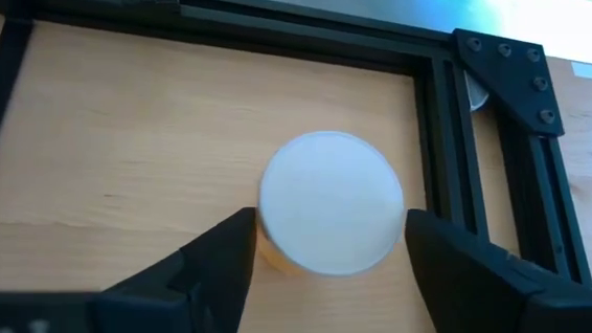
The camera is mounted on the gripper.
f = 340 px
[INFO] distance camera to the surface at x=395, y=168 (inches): 7
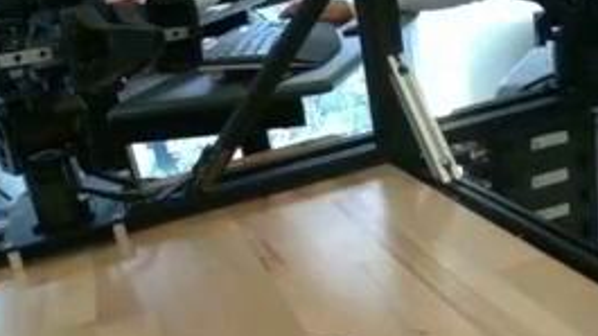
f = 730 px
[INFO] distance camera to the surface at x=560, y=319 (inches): 18
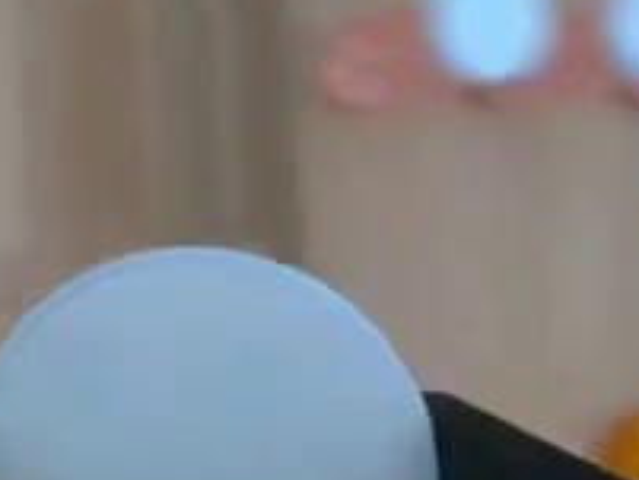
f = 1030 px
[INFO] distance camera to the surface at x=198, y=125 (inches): 17
